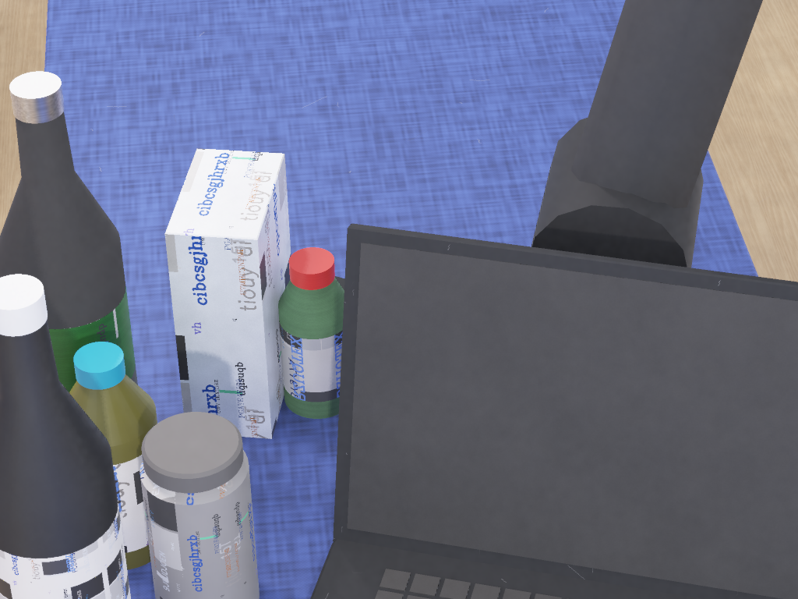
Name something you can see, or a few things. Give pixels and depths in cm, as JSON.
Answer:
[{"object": "box", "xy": [231, 285], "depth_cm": 138.1}]

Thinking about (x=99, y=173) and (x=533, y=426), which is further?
(x=99, y=173)

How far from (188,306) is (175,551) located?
19.4 cm

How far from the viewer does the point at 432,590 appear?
1.323 metres

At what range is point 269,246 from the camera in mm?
1397

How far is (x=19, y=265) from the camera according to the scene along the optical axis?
129.5 centimetres

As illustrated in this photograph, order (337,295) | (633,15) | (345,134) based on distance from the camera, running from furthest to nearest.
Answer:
(345,134) → (337,295) → (633,15)

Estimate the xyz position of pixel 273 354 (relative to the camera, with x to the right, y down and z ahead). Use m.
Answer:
(-0.084, 0.037, 1.438)

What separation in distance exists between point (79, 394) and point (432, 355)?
214mm

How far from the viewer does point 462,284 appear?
1.281 metres

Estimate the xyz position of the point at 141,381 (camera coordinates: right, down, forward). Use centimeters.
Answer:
(-18.1, 5.8, 150.8)

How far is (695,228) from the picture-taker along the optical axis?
1356mm

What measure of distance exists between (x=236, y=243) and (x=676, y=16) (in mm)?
318

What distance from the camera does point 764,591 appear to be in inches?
51.25

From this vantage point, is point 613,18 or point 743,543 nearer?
point 743,543

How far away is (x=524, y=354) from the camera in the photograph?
1286 millimetres

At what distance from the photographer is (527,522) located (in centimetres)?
132.4

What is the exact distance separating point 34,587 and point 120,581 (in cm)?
5.4
